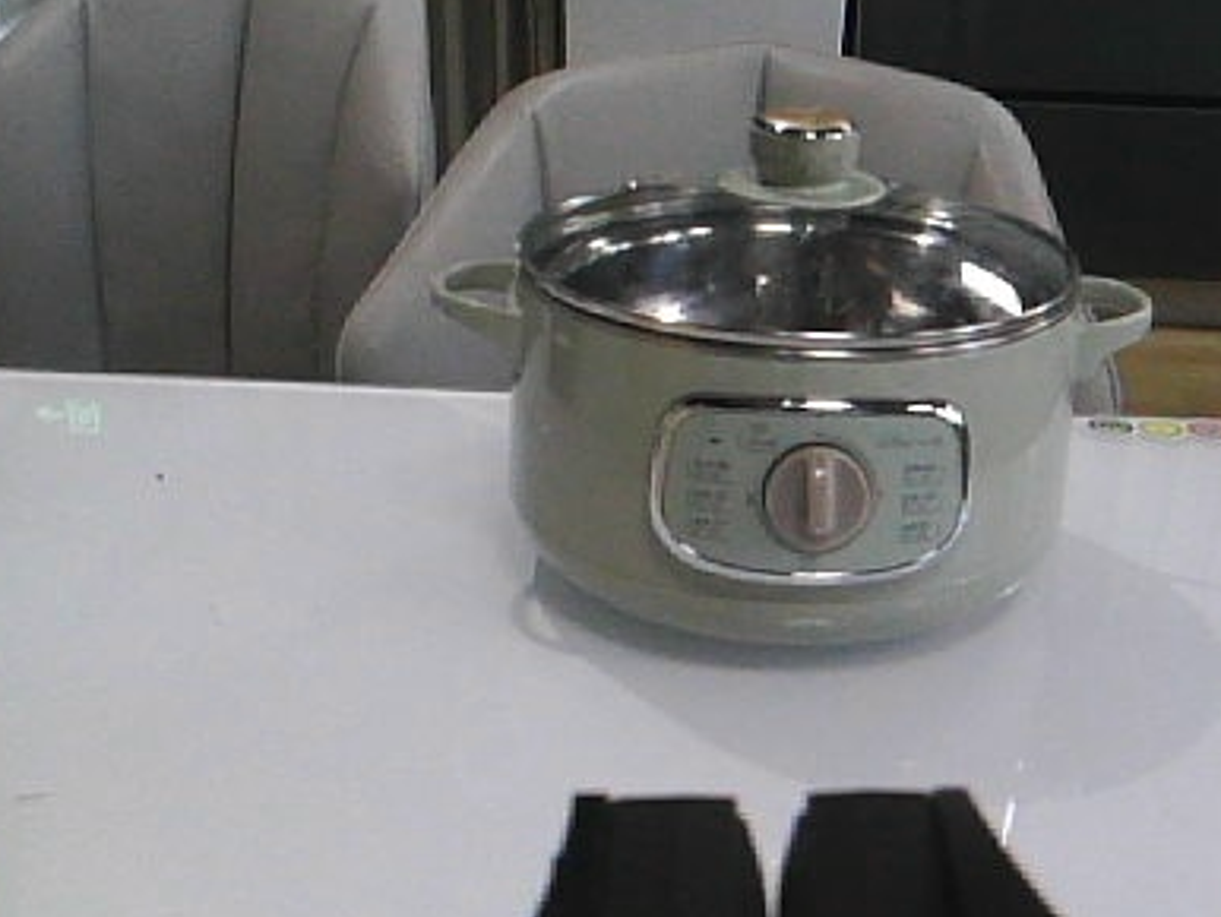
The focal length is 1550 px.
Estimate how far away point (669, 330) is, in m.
0.571
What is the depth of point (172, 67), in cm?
149.3
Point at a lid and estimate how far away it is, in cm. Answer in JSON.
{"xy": [909, 270], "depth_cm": 62.1}
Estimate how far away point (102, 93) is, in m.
1.491
